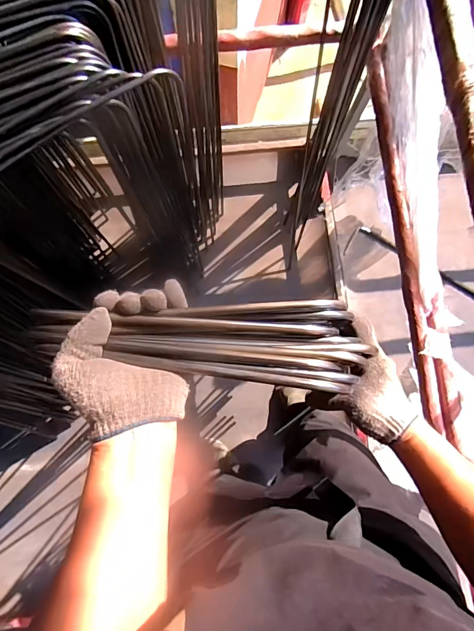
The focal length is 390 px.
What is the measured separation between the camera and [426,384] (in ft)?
2.63

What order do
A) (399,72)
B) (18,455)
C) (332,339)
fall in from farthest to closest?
(18,455), (399,72), (332,339)

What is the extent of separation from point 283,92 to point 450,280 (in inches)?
67.23

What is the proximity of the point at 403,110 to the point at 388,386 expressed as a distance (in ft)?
2.16

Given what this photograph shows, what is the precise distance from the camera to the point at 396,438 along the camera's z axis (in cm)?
44.3

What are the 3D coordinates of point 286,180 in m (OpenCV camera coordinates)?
(0.190, -0.517, 1.481)

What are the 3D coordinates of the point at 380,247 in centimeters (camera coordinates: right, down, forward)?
(54.3, -25.7, 146.2)

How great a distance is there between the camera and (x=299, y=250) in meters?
1.45

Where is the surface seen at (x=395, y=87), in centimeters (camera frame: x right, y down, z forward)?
(33.8, -48.6, 82.3)

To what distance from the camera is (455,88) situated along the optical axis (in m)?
0.59

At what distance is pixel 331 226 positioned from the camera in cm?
132.1

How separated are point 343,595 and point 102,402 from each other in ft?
0.78

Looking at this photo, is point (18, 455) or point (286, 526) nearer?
point (286, 526)

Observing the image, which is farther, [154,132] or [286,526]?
[154,132]

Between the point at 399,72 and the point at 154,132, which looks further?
the point at 154,132

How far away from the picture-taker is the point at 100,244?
1.38 metres

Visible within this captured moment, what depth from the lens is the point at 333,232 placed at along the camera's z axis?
4.338ft

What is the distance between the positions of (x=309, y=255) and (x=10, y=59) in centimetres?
106.5

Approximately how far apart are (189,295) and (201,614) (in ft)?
3.77

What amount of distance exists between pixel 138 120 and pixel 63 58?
17.60 inches

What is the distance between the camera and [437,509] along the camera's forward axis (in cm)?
41.5

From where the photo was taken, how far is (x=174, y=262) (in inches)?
52.28

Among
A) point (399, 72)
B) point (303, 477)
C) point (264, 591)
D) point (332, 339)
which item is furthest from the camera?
point (399, 72)
